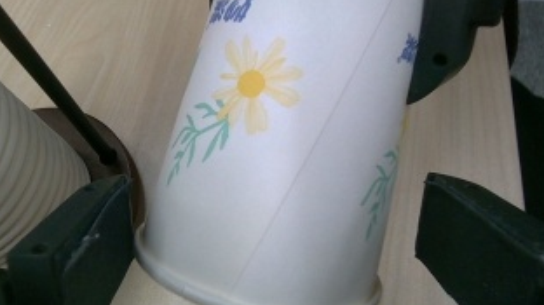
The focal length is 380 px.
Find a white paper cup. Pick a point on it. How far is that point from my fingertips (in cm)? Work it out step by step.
Where the fingertips would meet: at (271, 196), depth: about 11.4 cm
White paper cup: at (260, 239), depth: about 7.4 cm
Ahead = object depth - fingertip depth = 7.4 - 11.4 = -4.0 cm
Right of the fingertips: about -0.5 cm
Down from the fingertips: about 0.6 cm
Straight-line distance = sqrt(ahead^2 + right^2 + down^2) = sqrt((-4.0)^2 + (-0.5)^2 + 0.6^2) = 4.1 cm
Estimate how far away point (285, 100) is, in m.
0.075
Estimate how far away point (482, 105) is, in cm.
19.6
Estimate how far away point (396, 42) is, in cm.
7.8
